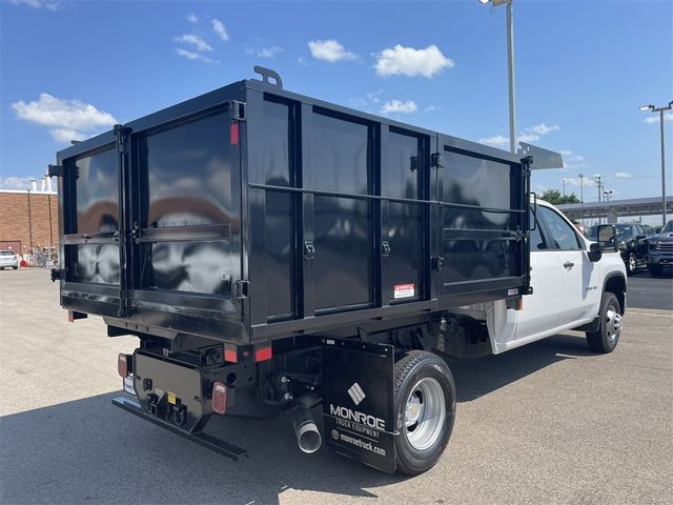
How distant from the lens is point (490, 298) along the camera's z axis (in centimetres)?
475

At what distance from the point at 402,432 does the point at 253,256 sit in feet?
5.63

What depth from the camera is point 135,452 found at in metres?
4.20

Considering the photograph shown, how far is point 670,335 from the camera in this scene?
870cm

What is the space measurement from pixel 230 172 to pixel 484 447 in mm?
3089

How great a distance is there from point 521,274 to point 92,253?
13.5 feet

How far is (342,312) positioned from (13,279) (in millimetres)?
28114

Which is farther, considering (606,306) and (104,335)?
(104,335)

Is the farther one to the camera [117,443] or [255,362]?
[117,443]

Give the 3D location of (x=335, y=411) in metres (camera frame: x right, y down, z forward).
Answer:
(0.00, 1.18, 3.73)

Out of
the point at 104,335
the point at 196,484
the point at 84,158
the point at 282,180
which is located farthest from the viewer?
the point at 104,335

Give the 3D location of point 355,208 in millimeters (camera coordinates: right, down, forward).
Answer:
(134, -301, 3469)

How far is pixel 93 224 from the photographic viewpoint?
4191 millimetres

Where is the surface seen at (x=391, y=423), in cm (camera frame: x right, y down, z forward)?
(38, 118, 345)

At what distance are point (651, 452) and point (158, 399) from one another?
13.0 feet

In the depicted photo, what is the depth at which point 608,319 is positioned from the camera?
7367mm

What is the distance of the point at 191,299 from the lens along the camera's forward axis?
125 inches

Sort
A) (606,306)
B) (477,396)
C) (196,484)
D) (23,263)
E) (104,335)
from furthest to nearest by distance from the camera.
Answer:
(23,263), (104,335), (606,306), (477,396), (196,484)

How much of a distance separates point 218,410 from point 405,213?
194cm

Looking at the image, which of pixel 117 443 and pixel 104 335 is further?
pixel 104 335

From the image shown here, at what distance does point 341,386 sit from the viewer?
3.68 m

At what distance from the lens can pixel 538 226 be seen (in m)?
6.05

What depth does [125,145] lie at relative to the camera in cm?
369
